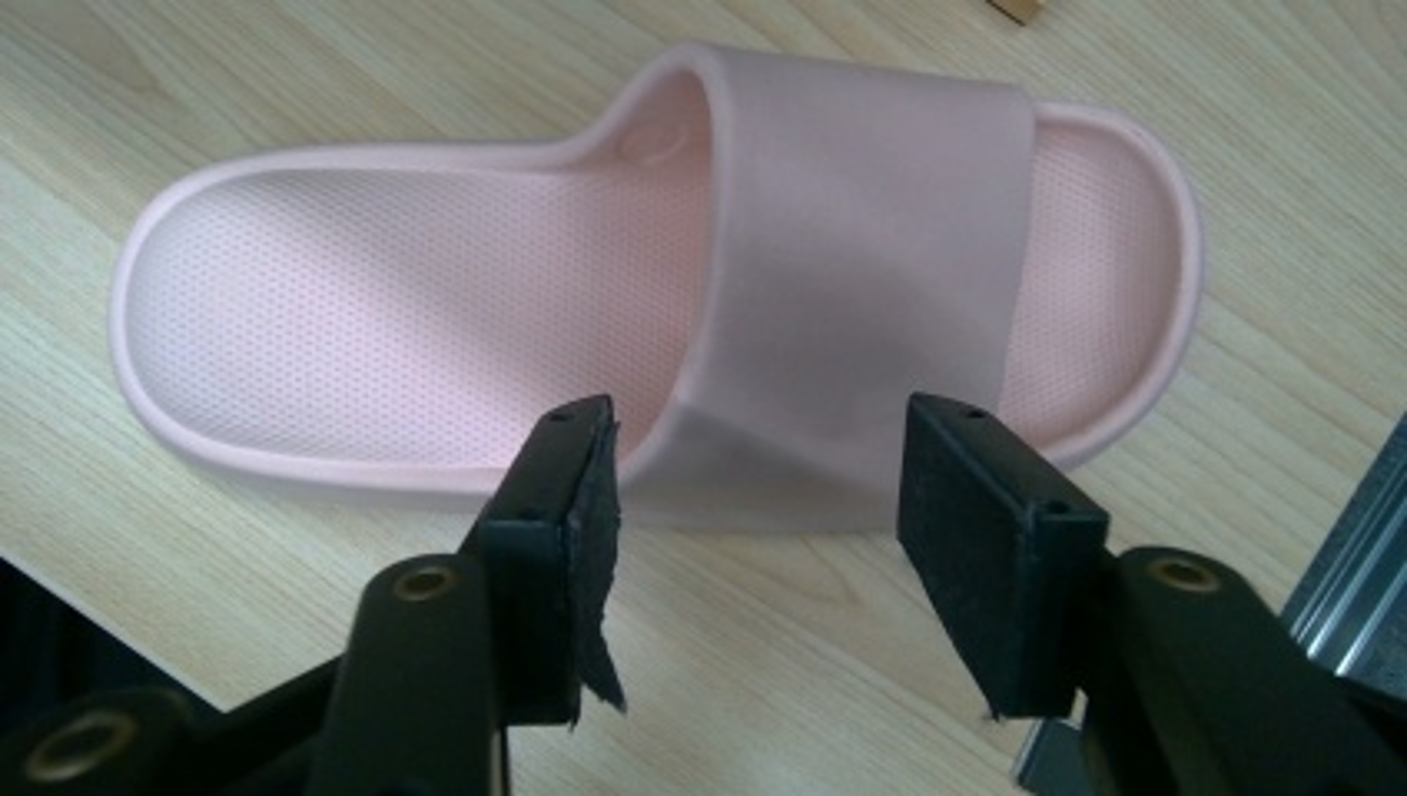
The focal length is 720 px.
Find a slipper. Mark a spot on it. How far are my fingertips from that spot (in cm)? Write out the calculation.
Where the fingertips would meet: pixel (759, 439), depth ≈ 11.2 cm
Slipper: pixel (496, 313), depth ≈ 16.7 cm
Forward = object depth - fingertip depth = 16.7 - 11.2 = 5.5 cm
Right of the fingertips ≈ -5.7 cm
Down from the fingertips ≈ -2.6 cm
Distance = sqrt(forward^2 + right^2 + down^2) = sqrt(5.5^2 + (-5.7)^2 + (-2.6)^2) = 8.3 cm
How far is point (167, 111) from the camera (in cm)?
19.4
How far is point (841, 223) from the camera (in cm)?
12.3
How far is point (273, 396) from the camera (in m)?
0.161
